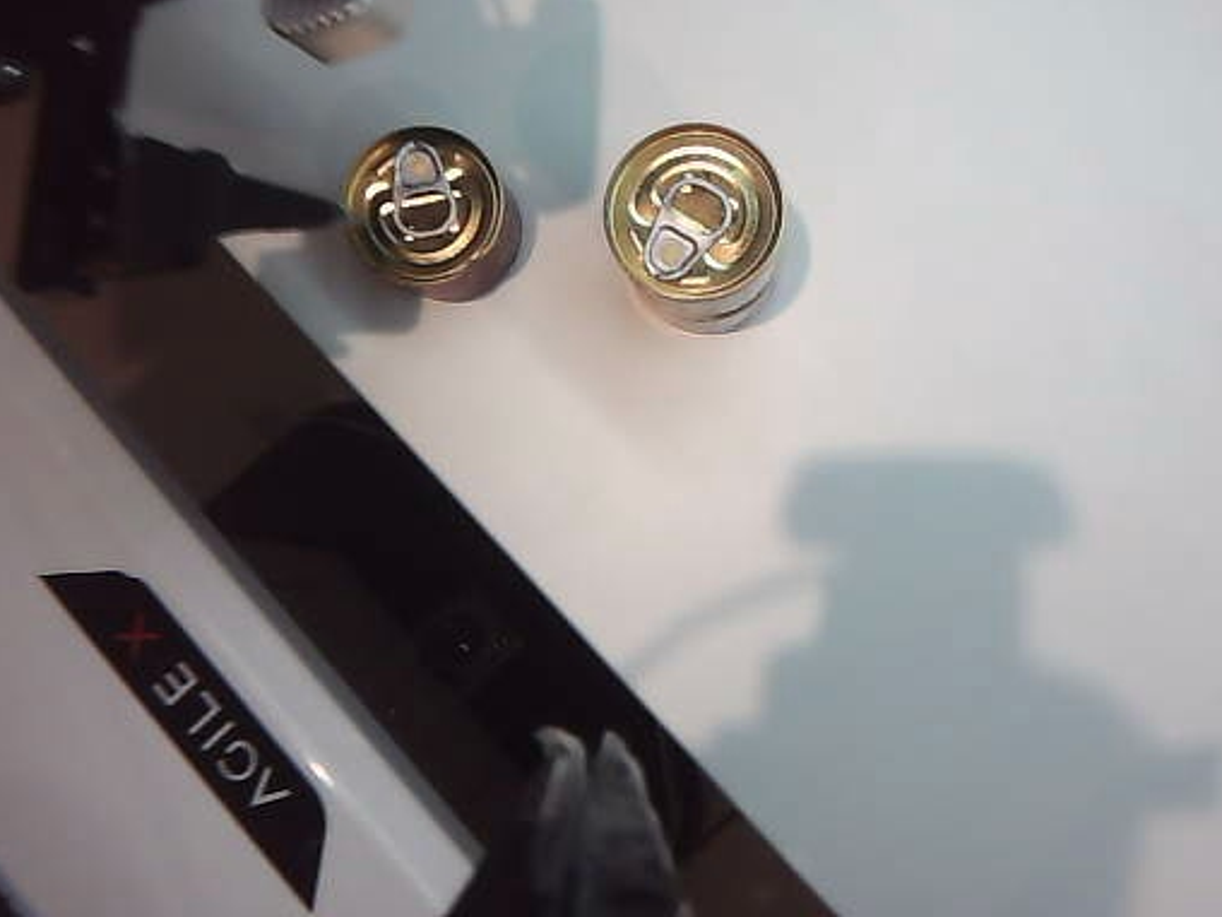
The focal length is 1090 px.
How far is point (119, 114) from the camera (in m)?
0.255
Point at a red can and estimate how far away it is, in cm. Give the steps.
Position in the image: (429, 208)
Endpoints: (372, 144), (494, 287)
Size in the image = sqrt((494 - 372)**2 + (287 - 144)**2) = 188 px
Actual size ~ 6.3 cm
Depth = focal length * actual size / size in the image = 1090 * 6.3 / 188 = 36.5 cm
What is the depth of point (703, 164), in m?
0.328
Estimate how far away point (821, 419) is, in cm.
38.7
